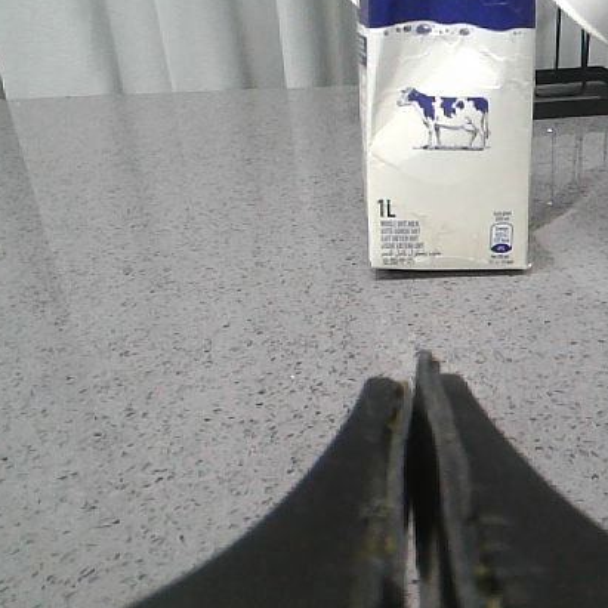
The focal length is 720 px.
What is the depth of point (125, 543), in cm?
20.3
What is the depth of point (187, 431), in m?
0.247
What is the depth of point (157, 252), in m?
0.385
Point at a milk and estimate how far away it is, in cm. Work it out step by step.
Pixel: (446, 3)
Edge pixels: (361, 103), (531, 103)
Apparent span = 531 - 361 = 170 px
Actual span ≈ 7.2 cm
Depth = focal length · actual span / apparent span = 720 · 7.2 / 170 = 30.5 cm
